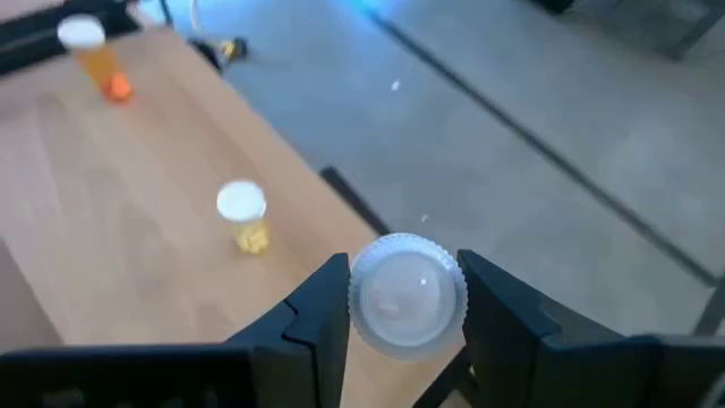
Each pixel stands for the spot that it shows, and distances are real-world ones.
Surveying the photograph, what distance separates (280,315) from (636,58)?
2.835 meters

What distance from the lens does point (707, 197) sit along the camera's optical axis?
173.8cm

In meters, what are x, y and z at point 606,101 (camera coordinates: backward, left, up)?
(-1.974, -1.284, 0.556)

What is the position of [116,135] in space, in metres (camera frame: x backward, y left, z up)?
(-0.293, 0.204, 0.055)

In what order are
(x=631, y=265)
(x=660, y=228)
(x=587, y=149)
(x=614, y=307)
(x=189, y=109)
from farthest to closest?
(x=587, y=149), (x=660, y=228), (x=631, y=265), (x=614, y=307), (x=189, y=109)

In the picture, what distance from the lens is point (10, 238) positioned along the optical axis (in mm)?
244

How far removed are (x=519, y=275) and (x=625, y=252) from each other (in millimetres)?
519

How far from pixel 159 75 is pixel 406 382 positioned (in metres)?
0.328

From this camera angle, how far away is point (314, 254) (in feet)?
0.886

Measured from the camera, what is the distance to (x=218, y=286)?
25.0 centimetres

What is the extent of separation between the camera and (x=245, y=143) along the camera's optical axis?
1.008 ft

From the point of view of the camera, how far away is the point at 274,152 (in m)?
0.307

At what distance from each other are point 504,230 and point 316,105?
3.214 feet

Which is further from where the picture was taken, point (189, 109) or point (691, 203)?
point (691, 203)

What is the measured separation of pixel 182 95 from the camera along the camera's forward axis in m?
0.321

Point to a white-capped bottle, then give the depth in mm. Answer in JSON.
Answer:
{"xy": [404, 297], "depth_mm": 94}

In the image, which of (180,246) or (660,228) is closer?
(180,246)

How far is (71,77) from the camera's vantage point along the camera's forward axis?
31.4cm
